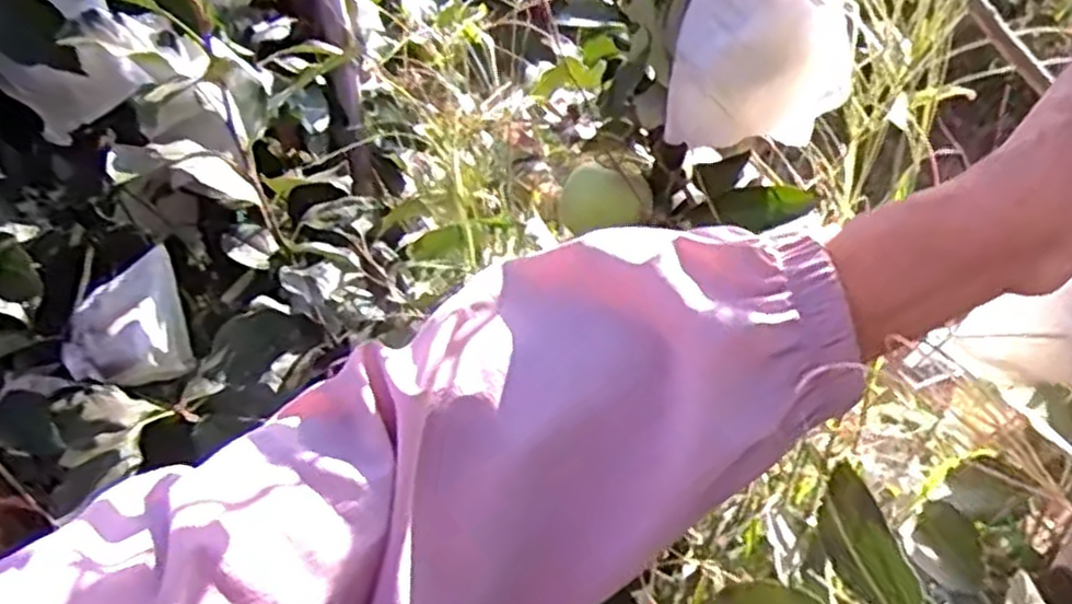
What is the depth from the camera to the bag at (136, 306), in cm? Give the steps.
Edge pixels: (157, 244), (157, 382)
Actual span parallel to the image plane ≈ 12.5 cm
Apparent span = 382 − 244 = 138 px
Focal length ≈ 840 px
Distance from the camera = focal length × actual span / apparent span = 840 × 12.5 / 138 = 76.1 cm
